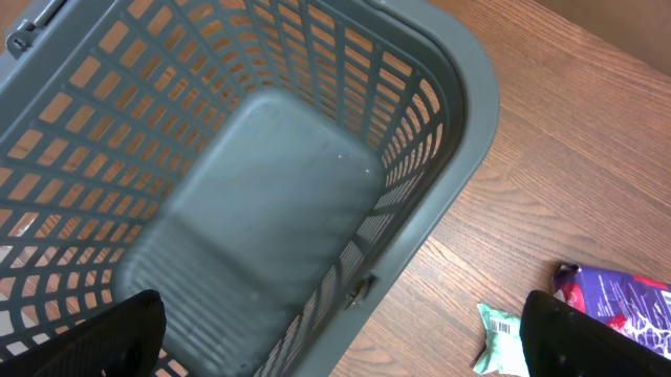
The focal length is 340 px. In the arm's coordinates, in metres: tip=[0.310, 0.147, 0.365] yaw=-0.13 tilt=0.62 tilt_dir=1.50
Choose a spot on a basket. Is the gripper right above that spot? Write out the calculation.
Basket: at (247, 137)
Spot straight below the gripper: (346, 258)
Offset right in the image ≈ -0.141 m
Offset up in the image ≈ 0.168 m
Image right, in the arm's axes = (cos(yaw), sin(yaw)) = (cos(-0.13), sin(-0.13)) = (0.992, -0.130)
Image up, in the arm's axes = (-sin(yaw), cos(yaw)) = (0.130, 0.992)
Move = offset right × image right + offset up × image up = -0.141 × (0.992, -0.130) + 0.168 × (0.130, 0.992) = (-0.118, 0.185) m
Target = tip + move = (0.310, 0.147) + (-0.118, 0.185) = (0.192, 0.332) m
Distance to move = √((-0.118)² + 0.185²) = 0.219 m
Lined up (within 0.02 m)? 0.219 ≥ 0.02, so no
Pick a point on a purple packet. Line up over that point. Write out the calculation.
Purple packet: at (623, 298)
Spot straight below the gripper: (346, 258)
Offset right in the image ≈ 0.308 m
Offset up in the image ≈ -0.039 m
Image right, in the arm's axes = (cos(yaw), sin(yaw)) = (cos(-0.13), sin(-0.13)) = (0.992, -0.130)
Image up, in the arm's axes = (-sin(yaw), cos(yaw)) = (0.130, 0.992)
Move = offset right × image right + offset up × image up = 0.308 × (0.992, -0.130) + (-0.039) × (0.130, 0.992) = (0.300, -0.079) m
Target = tip + move = (0.310, 0.147) + (0.300, -0.079) = (0.610, 0.068) m
Distance to move = √(0.300² + (-0.079)²) = 0.310 m
Lined up before the move (within 0.02 m)? 0.310 ≥ 0.02, so no
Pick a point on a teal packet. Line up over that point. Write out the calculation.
Teal packet: at (501, 357)
Spot straight below the gripper: (346, 258)
Offset right in the image ≈ 0.194 m
Offset up in the image ≈ -0.120 m
Image right, in the arm's axes = (cos(yaw), sin(yaw)) = (cos(-0.13), sin(-0.13)) = (0.992, -0.130)
Image up, in the arm's axes = (-sin(yaw), cos(yaw)) = (0.130, 0.992)
Move = offset right × image right + offset up × image up = 0.194 × (0.992, -0.130) + (-0.120) × (0.130, 0.992) = (0.177, -0.144) m
Target = tip + move = (0.310, 0.147) + (0.177, -0.144) = (0.487, 0.003) m
Distance to move = √(0.177² + (-0.144)²) = 0.228 m
Lined up before the move (within 0.02 m)? 0.228 ≥ 0.02, so no
